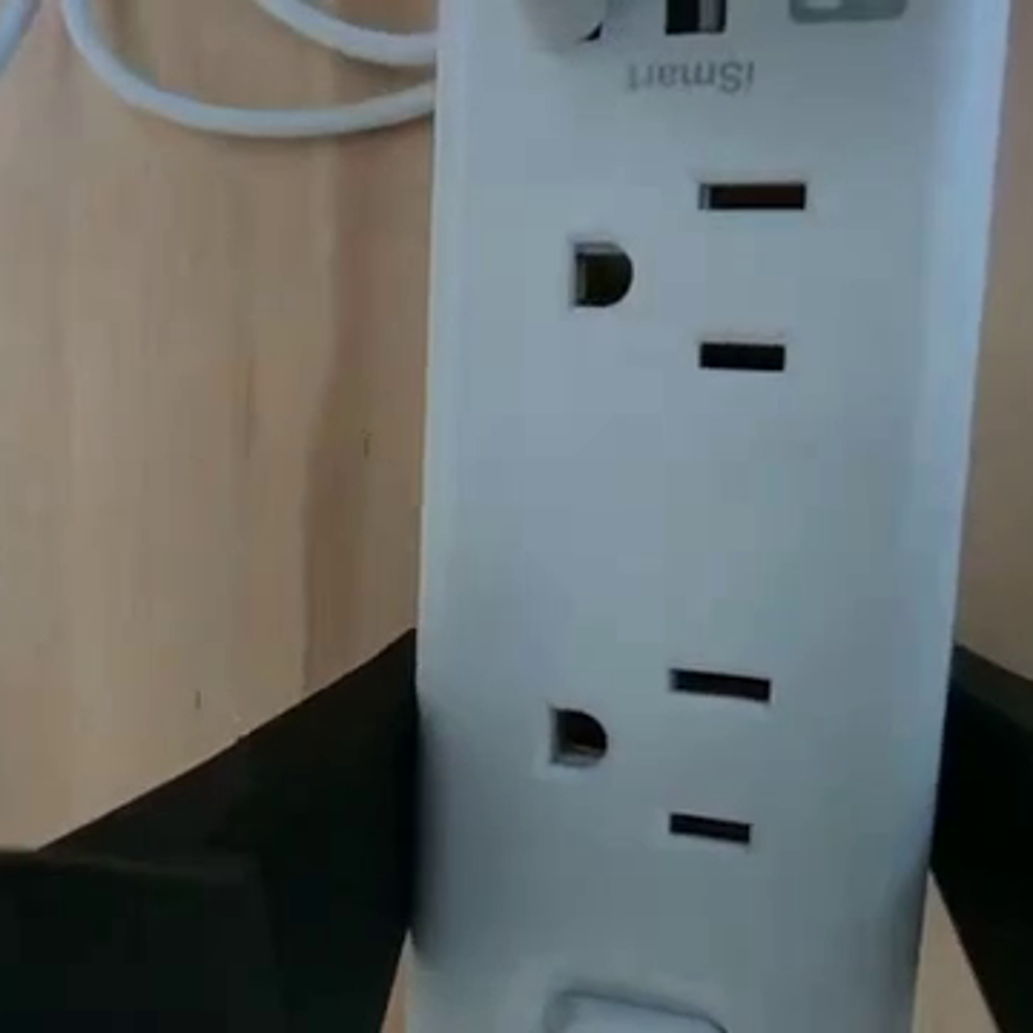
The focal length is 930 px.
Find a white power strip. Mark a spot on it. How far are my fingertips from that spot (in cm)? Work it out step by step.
Where the fingertips would meet: pixel (666, 689), depth ~ 11.0 cm
White power strip: pixel (701, 431), depth ~ 7.5 cm
Forward = object depth - fingertip depth = 7.5 - 11.0 = -3.5 cm
Right of the fingertips ~ 0.0 cm
Down from the fingertips ~ -2.7 cm
Straight-line distance = sqrt(forward**2 + right**2 + down**2) = sqrt((-3.5)**2 + 0.0**2 + (-2.7)**2) = 4.4 cm
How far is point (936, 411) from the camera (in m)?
0.07
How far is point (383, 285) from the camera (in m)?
0.13
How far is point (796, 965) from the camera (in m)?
0.08
